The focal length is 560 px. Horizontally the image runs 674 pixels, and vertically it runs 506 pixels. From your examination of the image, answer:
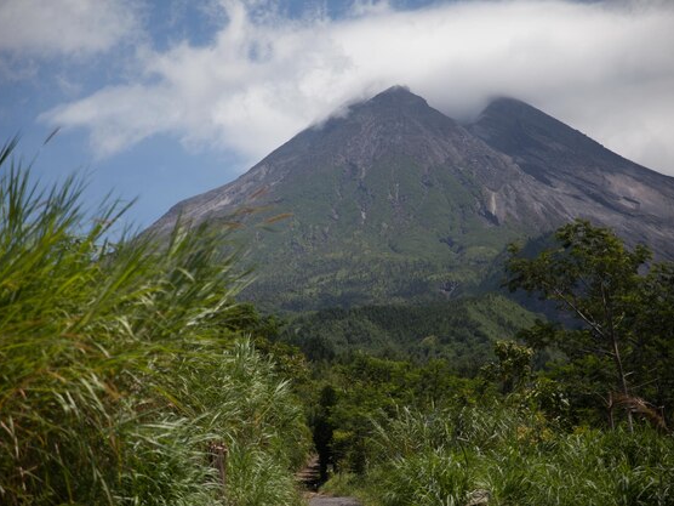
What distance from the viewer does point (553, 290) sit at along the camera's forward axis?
17606 mm

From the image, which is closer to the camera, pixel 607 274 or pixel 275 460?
pixel 275 460

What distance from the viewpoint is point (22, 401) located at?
9.02 ft

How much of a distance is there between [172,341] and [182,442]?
1.11 meters

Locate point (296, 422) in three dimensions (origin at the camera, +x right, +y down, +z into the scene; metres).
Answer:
(-0.93, 3.85, 12.67)

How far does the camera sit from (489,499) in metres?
7.03

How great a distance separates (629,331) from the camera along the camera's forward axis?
17.8 meters

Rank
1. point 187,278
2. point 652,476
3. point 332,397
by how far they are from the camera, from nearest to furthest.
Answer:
point 187,278 < point 652,476 < point 332,397

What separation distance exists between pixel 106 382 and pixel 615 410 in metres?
16.8

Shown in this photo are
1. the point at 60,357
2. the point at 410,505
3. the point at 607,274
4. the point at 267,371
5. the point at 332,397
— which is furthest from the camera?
the point at 332,397

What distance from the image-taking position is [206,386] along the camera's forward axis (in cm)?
624

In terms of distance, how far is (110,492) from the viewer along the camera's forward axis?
3.28 metres

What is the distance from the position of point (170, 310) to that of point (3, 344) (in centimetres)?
98

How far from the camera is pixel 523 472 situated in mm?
7362

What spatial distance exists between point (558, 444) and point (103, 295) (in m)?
7.99

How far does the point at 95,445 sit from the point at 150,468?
0.97 m

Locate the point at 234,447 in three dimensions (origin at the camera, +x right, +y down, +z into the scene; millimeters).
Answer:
(-1320, 2496, 7165)

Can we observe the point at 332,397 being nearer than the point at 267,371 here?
No

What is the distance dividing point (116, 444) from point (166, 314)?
2.56 feet

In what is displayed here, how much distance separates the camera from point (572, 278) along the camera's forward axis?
1754 cm

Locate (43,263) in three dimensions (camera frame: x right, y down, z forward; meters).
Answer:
(-1.66, 0.06, 3.12)

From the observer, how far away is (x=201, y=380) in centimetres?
614

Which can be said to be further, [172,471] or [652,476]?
[652,476]
